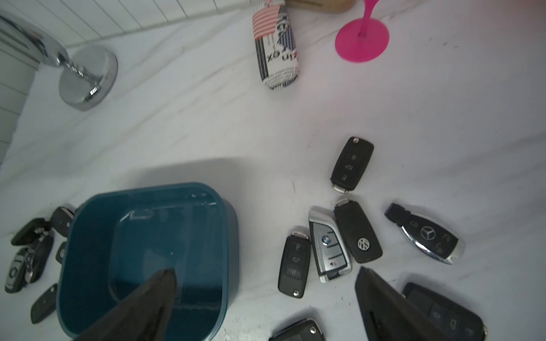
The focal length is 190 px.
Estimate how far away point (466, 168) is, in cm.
22.0
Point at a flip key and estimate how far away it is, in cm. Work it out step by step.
Position in the image: (293, 262)
Endpoints: (280, 264), (308, 268)
Apparent size = √((308 − 280)² + (268 − 264)²) = 28 px
Real size ≈ 3.3 cm
Distance from the camera = focal length × real size ÷ apparent size = 190 × 3.3 ÷ 28 = 22.4 cm
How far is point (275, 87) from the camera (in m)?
0.307
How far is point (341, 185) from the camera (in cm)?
23.8
